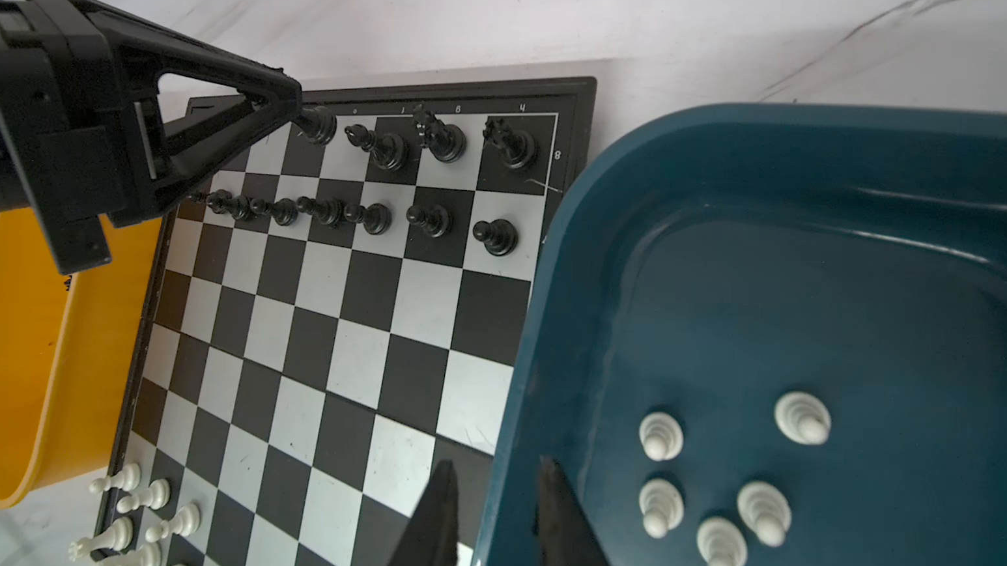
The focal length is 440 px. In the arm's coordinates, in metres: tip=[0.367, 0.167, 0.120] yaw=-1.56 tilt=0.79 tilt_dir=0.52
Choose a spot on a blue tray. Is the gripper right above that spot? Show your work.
Blue tray: pixel (832, 163)
Spot straight below the gripper: (595, 410)
Error right in the picture ≈ 0.083 m
Error up in the picture ≈ 0.075 m
Picture right, in the arm's axes = (cos(yaw), sin(yaw)) = (cos(-1.56), sin(-1.56)) = (0.011, -1.000)
Picture up, in the arm's axes = (-sin(yaw), cos(yaw)) = (1.000, 0.011)
Move = error right × picture right + error up × picture up = 0.083 × (0.011, -1.000) + 0.075 × (1.000, 0.011) = (0.076, -0.082) m
Target = tip + move = (0.367, 0.167) + (0.076, -0.082) = (0.443, 0.085) m
Distance to move = √(0.076² + (-0.082)²) = 0.112 m
Lined up (within 0.02 m)? 0.112 ≥ 0.02, so no
